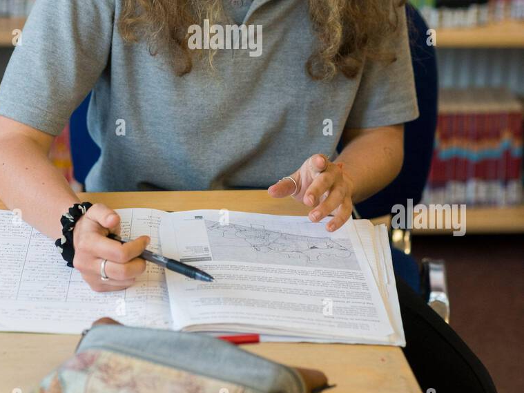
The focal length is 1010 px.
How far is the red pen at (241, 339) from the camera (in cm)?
96.4
